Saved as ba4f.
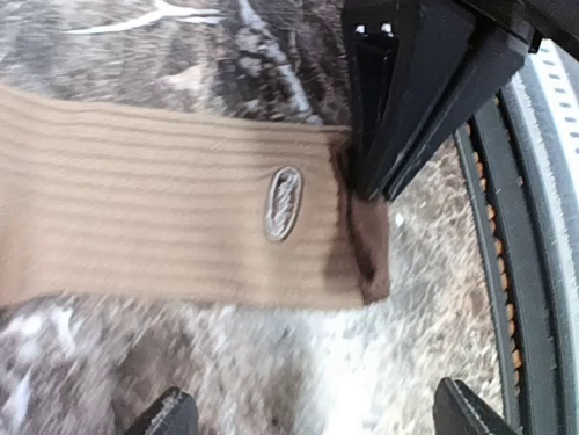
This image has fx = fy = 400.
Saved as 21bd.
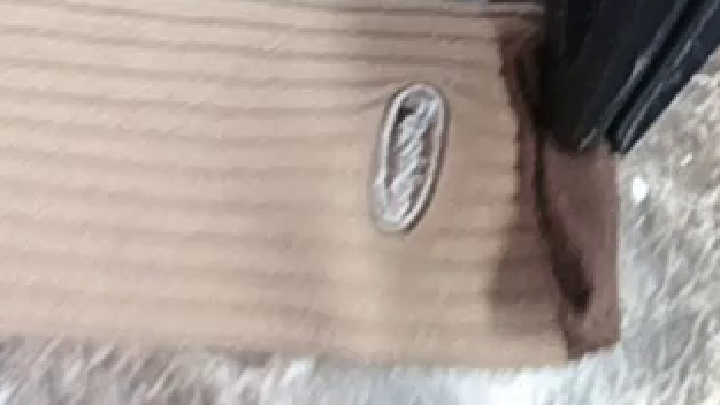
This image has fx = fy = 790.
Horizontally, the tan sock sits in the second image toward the left.
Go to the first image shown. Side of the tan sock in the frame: left.
